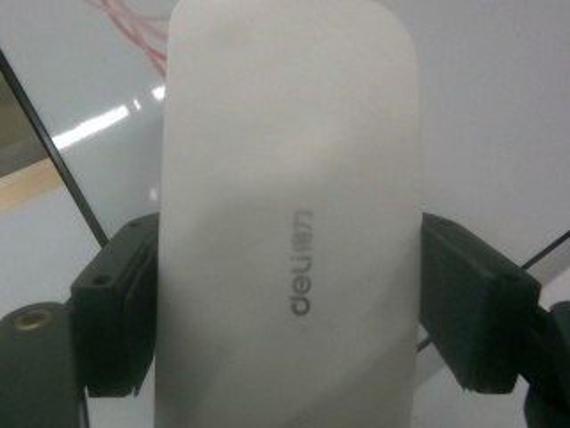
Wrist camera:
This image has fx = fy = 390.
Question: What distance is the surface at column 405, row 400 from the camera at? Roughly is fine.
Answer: About 4 in.

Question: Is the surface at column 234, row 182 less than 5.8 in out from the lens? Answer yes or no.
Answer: Yes.

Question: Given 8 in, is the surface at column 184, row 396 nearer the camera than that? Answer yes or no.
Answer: Yes.

